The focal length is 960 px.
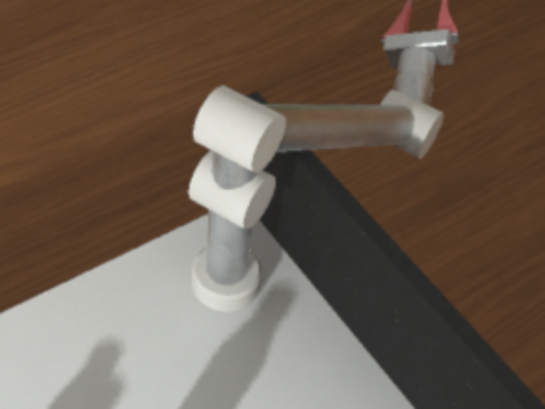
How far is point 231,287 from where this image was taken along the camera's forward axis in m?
1.189

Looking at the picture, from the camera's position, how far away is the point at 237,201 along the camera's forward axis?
104.6 cm

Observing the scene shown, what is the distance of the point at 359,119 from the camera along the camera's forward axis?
45.47 inches

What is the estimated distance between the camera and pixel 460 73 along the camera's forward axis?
7.859 feet

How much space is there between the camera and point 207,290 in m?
1.184

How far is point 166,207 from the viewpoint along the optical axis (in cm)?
206.5

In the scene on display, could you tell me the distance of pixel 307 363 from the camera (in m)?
1.170

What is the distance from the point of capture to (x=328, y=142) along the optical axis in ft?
3.661

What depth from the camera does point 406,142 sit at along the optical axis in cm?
126.8
